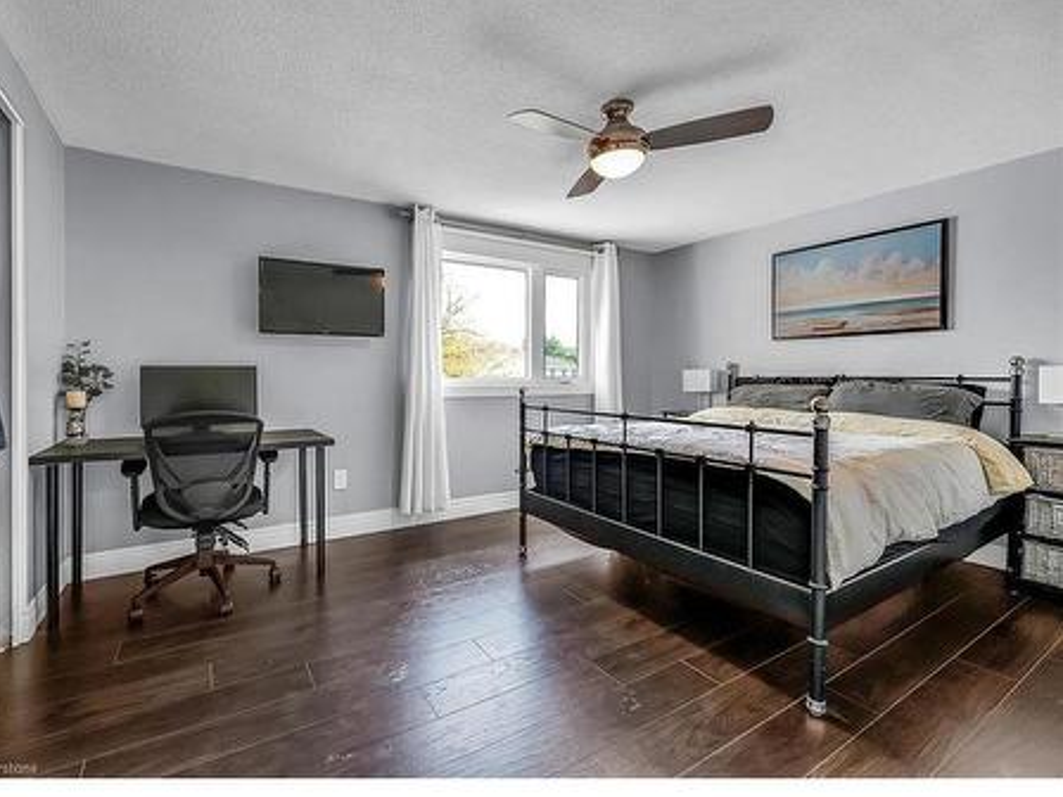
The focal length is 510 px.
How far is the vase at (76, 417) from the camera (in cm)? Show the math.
Edges: (76, 389), (76, 439)
Physical size ≈ 25.2 cm
Size in pixels = 439 - 389 = 50 px
Distance from the camera = focal length * physical size / size in pixels = 510 * 25.2 / 50 = 257.0 cm
